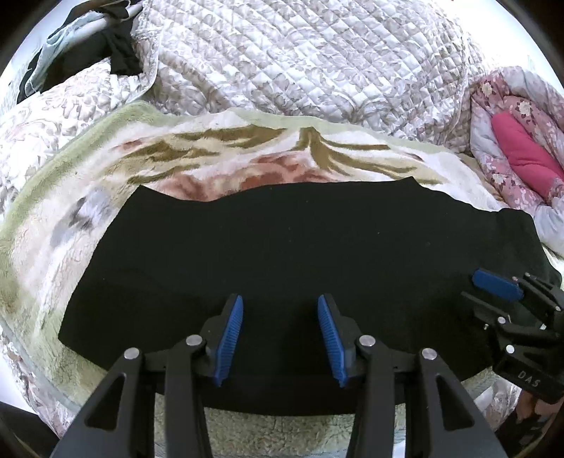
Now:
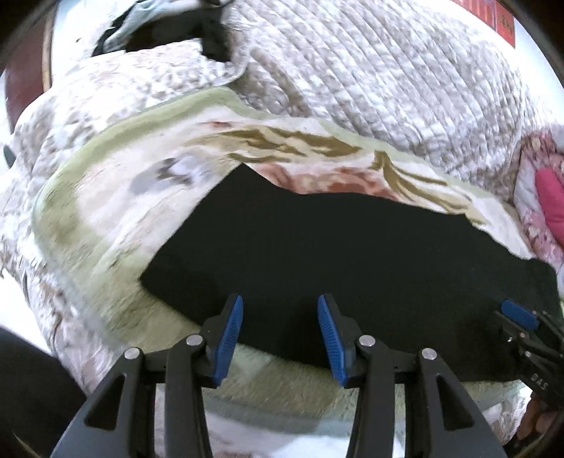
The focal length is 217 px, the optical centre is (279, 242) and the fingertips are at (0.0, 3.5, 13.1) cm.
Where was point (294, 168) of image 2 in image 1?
[204, 172]
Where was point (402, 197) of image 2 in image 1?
[334, 174]
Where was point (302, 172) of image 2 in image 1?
[214, 174]
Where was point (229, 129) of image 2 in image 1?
[136, 148]
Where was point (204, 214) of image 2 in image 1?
[107, 252]
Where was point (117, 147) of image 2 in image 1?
[36, 200]
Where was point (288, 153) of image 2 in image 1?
[196, 157]
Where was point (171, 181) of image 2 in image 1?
[76, 227]
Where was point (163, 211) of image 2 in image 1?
[69, 263]
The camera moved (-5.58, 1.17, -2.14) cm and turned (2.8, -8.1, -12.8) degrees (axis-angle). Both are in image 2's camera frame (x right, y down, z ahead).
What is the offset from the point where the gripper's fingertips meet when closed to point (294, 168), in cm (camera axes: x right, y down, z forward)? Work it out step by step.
In image 1: (204, 172)
Lens distortion: too large to triangulate
Depth by eye ~ 27.3 cm
Right of the camera ~ 2.0 cm
Down from the camera ~ -9.6 cm
From the fingertips = (right, down, depth) - fingertips = (2.0, -9.6, 27.3) - (0.0, 3.5, 13.1) = (2.0, -13.1, 14.2) cm
Is that point where the fingertips would close? no
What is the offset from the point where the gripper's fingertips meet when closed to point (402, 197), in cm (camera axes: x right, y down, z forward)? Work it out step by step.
In image 1: (334, 174)
Lens distortion: too large to triangulate
Depth by eye ~ 27.7 cm
Right of the camera ~ 18.1 cm
Down from the camera ~ -6.6 cm
From the fingertips = (right, down, depth) - fingertips = (18.1, -6.6, 27.7) - (0.0, 3.5, 13.1) = (18.1, -10.1, 14.6) cm
Is that point where the fingertips would close? no
